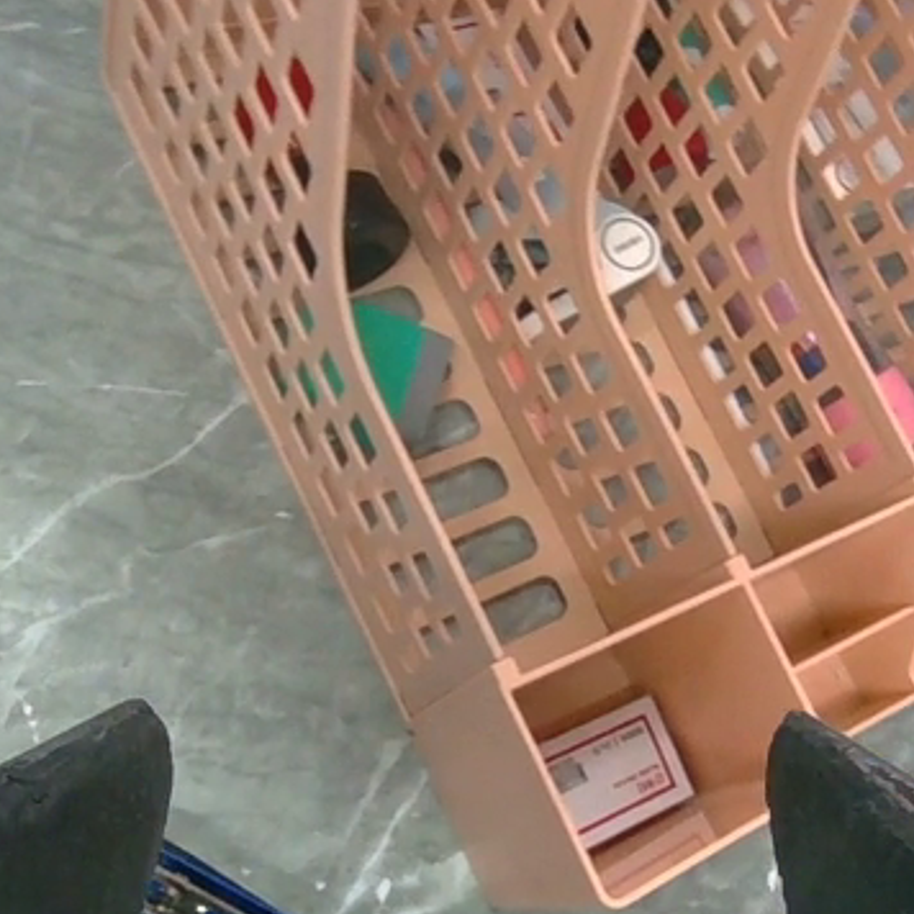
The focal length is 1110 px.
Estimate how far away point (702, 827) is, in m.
0.320
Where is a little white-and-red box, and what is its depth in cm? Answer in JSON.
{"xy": [614, 766], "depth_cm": 36.7}
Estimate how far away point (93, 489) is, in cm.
34.9
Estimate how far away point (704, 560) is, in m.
0.330
